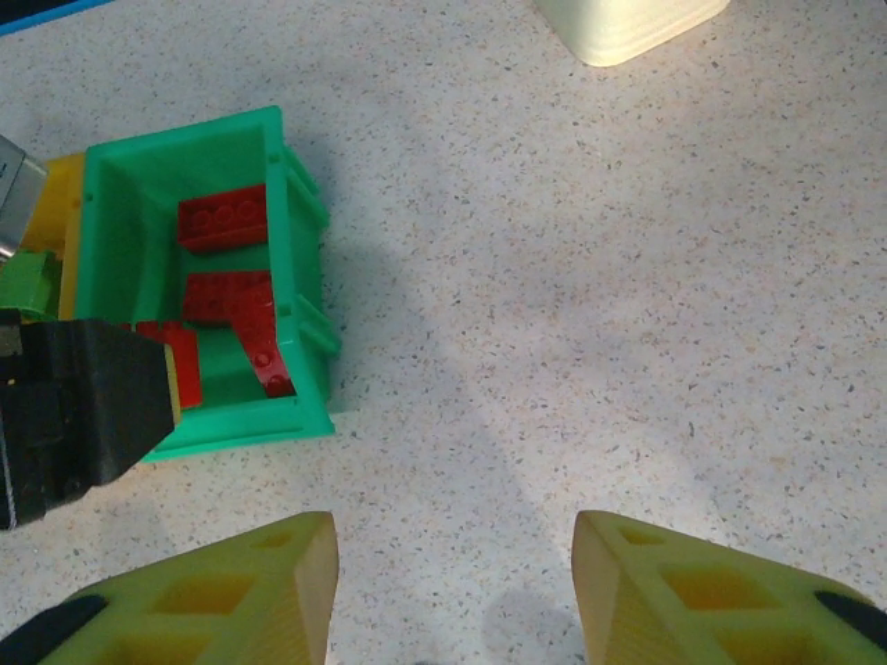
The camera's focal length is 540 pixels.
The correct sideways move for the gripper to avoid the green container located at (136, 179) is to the right.
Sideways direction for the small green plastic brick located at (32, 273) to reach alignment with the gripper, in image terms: right.
